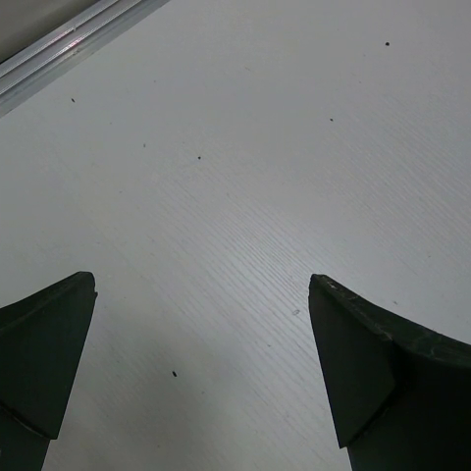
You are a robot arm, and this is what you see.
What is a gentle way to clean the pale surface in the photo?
Wipe with a soft cloth
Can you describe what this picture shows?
Two dark gripper fingers reach in over a mostly bare, pale grey surface, with a strip of silvery metal edging in the top-left corner.
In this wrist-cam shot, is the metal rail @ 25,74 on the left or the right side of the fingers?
I'm going with left.
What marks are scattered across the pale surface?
It has a few small dark specks scattered across it.
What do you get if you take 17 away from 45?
Taking 17 away from 45 leaves 28.
